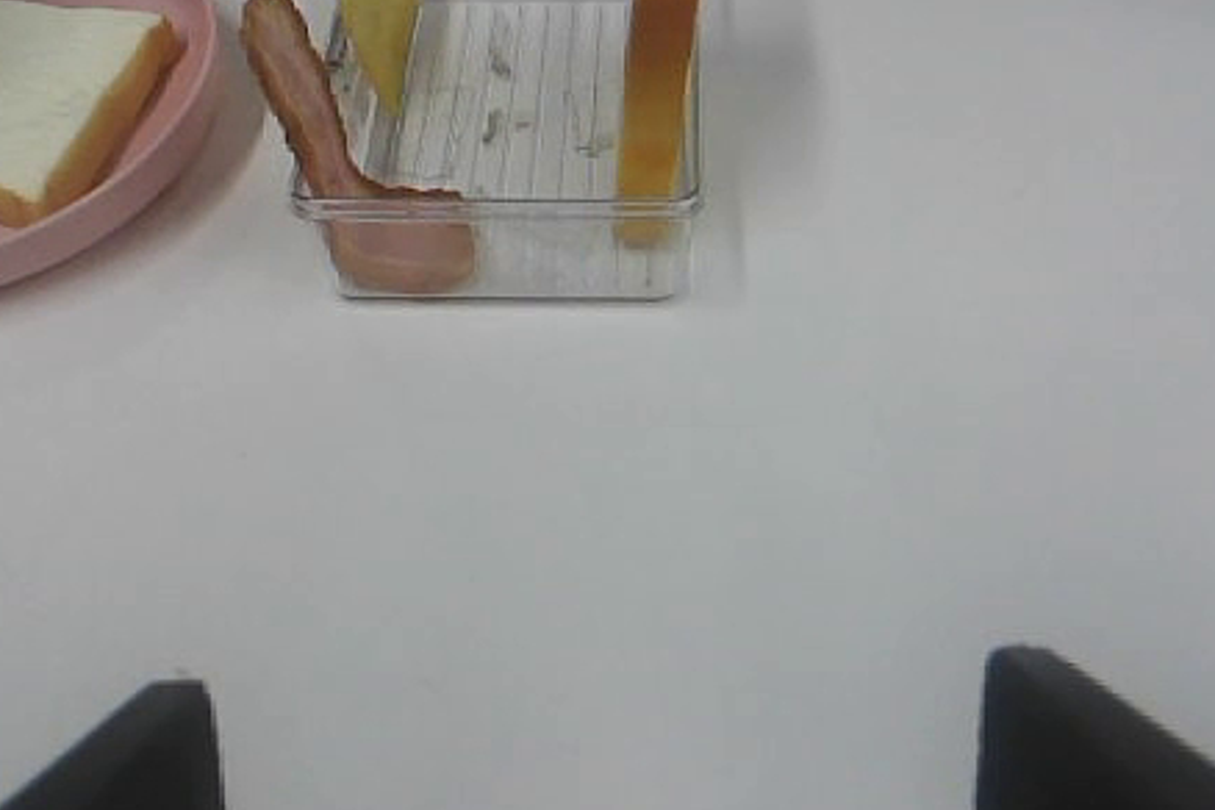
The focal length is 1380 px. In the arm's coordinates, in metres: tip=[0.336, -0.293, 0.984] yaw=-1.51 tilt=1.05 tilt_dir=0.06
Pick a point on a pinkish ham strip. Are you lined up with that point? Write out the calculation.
Pinkish ham strip: pixel (309, 115)
Where the gripper would land if lowered vertically: below the picture
Offset right in the picture ≈ -0.077 m
Offset up in the picture ≈ 0.294 m
Picture right, in the arm's axes = (cos(yaw), sin(yaw)) = (cos(-1.51), sin(-1.51)) = (0.061, -0.998)
Picture up, in the arm's axes = (-sin(yaw), cos(yaw)) = (0.998, 0.061)
Move = offset right × picture right + offset up × picture up = -0.077 × (0.061, -0.998) + 0.294 × (0.998, 0.061) = (0.289, 0.095) m
Target = tip + move = (0.336, -0.293) + (0.289, 0.095) = (0.625, -0.198) m
Length of the move = √(0.289² + 0.095²) = 0.304 m
Lined up (within 0.02 m)? 0.304 ≥ 0.02, so no
